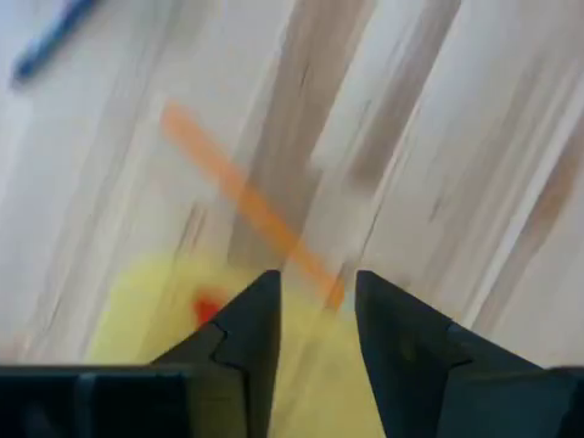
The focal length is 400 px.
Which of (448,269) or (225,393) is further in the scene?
(448,269)

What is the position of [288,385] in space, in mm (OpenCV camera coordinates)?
(-2, 108, 255)

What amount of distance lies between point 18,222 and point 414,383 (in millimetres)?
279

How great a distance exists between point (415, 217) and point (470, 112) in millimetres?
69

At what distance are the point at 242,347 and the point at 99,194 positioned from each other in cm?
22.4

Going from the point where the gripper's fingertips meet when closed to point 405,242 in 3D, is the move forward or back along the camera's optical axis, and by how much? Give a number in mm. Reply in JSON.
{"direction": "forward", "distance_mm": 133}

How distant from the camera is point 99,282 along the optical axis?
0.847 feet

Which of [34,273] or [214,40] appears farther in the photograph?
[34,273]

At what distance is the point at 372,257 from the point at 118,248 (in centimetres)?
16.3

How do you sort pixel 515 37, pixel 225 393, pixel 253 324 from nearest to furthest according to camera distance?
pixel 225 393 → pixel 253 324 → pixel 515 37

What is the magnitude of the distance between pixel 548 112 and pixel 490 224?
7.2cm

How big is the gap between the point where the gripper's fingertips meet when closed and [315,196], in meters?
0.14

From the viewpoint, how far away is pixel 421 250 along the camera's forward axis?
242mm

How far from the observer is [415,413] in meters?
0.07

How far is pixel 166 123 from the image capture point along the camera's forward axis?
0.24 metres

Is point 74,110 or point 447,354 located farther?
point 74,110

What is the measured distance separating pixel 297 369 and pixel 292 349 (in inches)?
0.53

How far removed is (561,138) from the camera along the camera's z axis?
23.0 centimetres

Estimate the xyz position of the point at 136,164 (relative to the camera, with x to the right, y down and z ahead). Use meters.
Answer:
(-0.098, -0.034, 0.249)

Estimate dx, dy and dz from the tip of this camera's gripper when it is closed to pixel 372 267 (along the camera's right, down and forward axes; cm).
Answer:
(4.1, 1.0, 13.6)

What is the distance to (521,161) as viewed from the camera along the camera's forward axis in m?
0.23

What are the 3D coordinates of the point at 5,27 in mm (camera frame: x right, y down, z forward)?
(-181, -121, 246)

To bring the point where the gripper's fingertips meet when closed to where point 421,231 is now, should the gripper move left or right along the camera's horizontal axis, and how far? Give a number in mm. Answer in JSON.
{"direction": "right", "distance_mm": 70}

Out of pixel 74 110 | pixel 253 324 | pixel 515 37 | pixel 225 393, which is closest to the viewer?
pixel 225 393

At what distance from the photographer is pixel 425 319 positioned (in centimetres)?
7.5

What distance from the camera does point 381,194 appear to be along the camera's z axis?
0.789ft

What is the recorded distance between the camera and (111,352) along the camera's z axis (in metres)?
0.26
